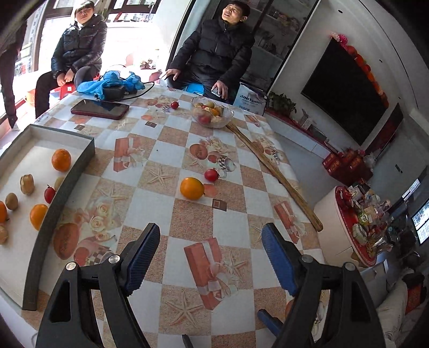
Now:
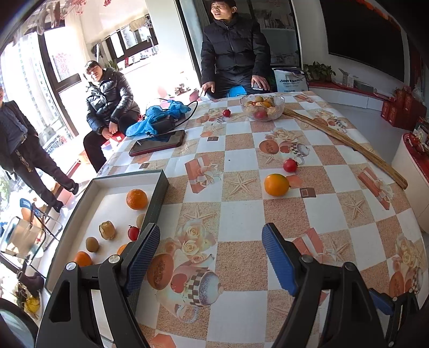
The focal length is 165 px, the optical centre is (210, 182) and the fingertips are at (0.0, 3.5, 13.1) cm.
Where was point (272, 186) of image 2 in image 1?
[188, 188]
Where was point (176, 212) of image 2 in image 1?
[92, 184]
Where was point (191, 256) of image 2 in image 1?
[96, 232]
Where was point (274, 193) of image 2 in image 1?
[187, 195]
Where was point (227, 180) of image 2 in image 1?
[148, 169]
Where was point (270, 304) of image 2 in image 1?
[163, 297]
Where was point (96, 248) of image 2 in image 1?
[15, 207]
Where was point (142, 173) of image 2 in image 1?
[75, 135]
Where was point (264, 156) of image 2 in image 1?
[191, 158]
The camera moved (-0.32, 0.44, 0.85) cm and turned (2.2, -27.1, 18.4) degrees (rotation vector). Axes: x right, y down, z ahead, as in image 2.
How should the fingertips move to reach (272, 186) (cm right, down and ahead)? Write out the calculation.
In image 1: (188, 188)
Lens distortion: small
Without the rotation = (188, 188) rotated by (-2.2, 27.1, -18.4) degrees = (271, 189)
Parallax in y = 189 - 186 = 3 px, too small to triangulate
Depth ~ 21.9 cm
Right of the camera ~ 8.7 cm
Down from the camera ~ 0.5 cm
Offset = (right, down, depth) - fingertips = (8.7, 0.5, 21.9) - (0.0, 3.5, 13.1) = (8.7, -3.0, 8.8) cm
Between the fingers? no
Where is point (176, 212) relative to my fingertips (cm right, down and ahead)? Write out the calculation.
In image 1: (92, 184)
Lens distortion: too large to triangulate
Depth ~ 25.4 cm
Right of the camera ~ -5.4 cm
Down from the camera ~ 4.7 cm
Offset = (right, down, depth) - fingertips = (-5.4, 4.7, 25.4) - (0.0, 3.5, 13.1) = (-5.4, 1.2, 12.3) cm
Between the fingers? no
